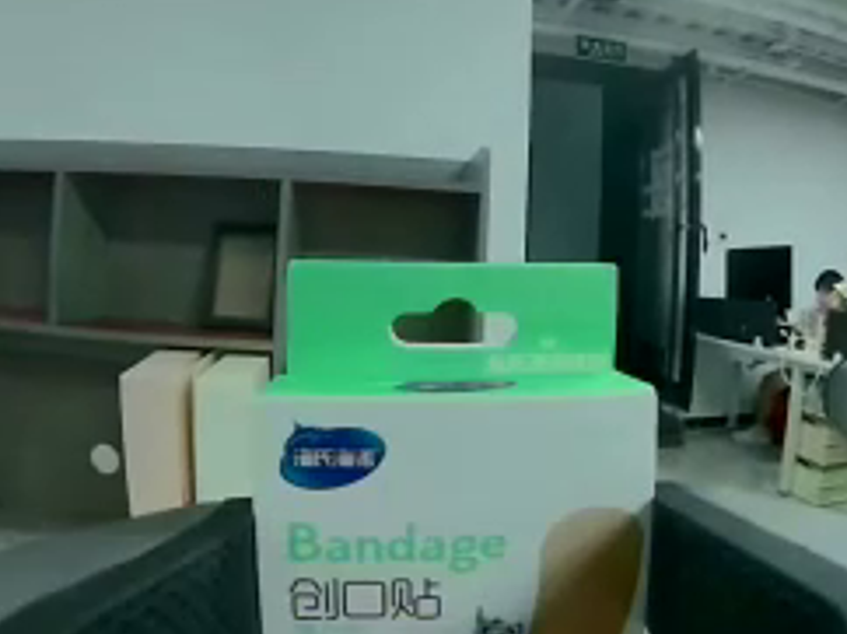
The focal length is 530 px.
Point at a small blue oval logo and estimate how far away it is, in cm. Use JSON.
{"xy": [320, 457], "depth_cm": 8.0}
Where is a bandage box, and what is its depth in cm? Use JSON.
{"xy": [453, 502], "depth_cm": 8.0}
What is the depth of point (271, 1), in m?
0.76
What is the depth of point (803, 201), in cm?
384.6
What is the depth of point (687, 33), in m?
3.37
